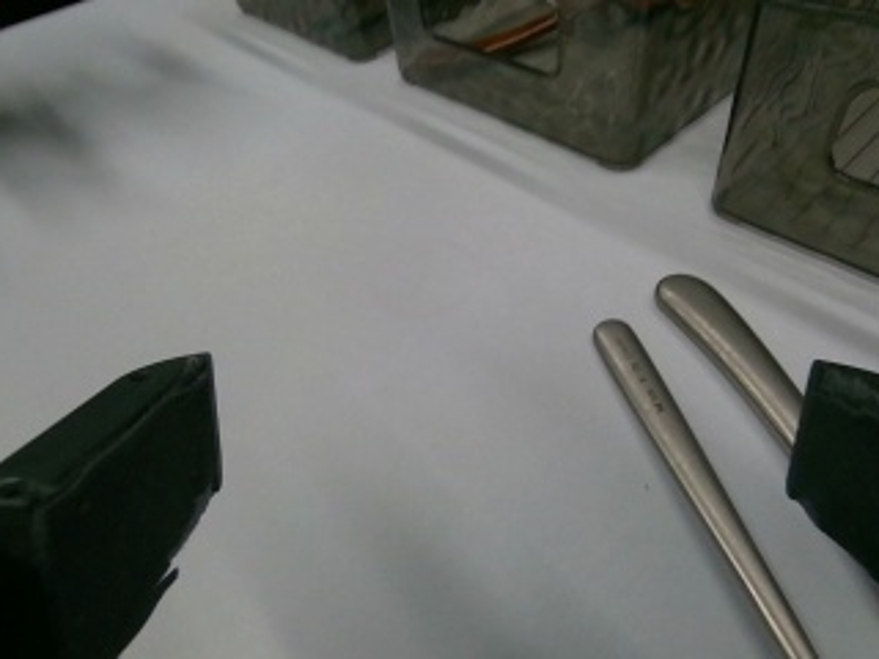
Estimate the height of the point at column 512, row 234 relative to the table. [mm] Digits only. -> 0
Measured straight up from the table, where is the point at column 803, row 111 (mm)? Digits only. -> 47
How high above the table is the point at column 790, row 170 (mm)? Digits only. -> 27
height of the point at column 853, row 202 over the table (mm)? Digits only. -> 25
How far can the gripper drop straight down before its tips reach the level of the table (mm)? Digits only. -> 61
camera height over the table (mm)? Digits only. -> 151
